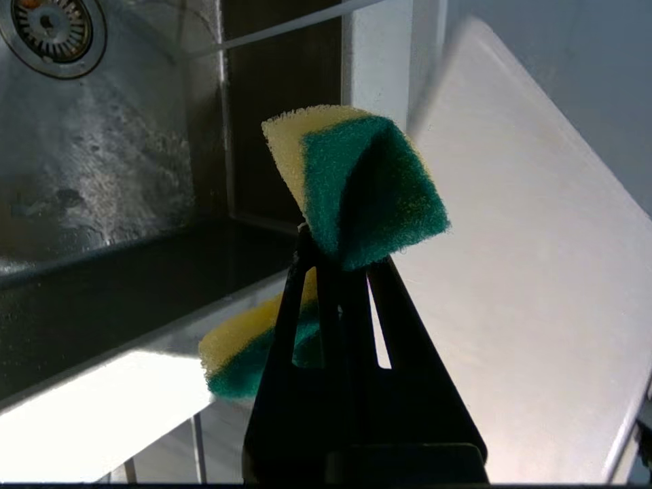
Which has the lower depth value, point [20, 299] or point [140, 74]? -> point [20, 299]
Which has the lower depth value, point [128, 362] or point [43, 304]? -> point [128, 362]
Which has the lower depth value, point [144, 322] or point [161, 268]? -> point [144, 322]
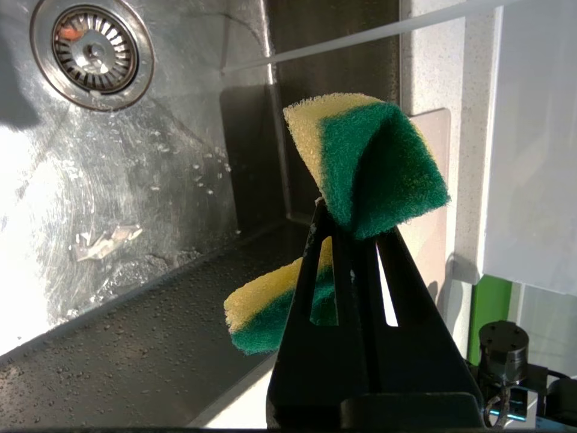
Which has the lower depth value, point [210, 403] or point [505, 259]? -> point [210, 403]
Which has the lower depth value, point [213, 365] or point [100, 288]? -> point [213, 365]
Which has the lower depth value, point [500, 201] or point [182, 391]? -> point [182, 391]
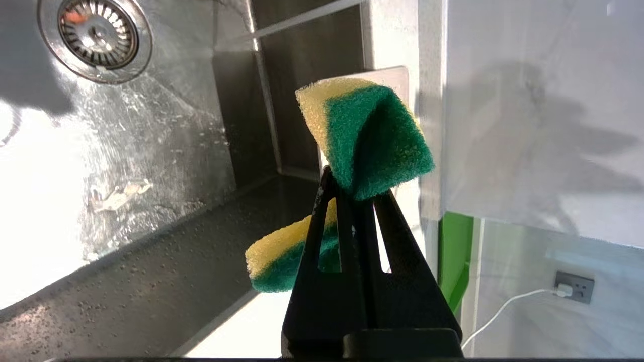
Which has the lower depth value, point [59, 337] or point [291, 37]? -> point [59, 337]
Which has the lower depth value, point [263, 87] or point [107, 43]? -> point [107, 43]
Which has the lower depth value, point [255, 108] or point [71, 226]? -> point [71, 226]
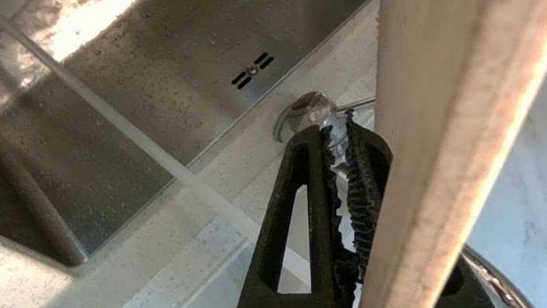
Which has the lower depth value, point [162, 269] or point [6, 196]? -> point [6, 196]
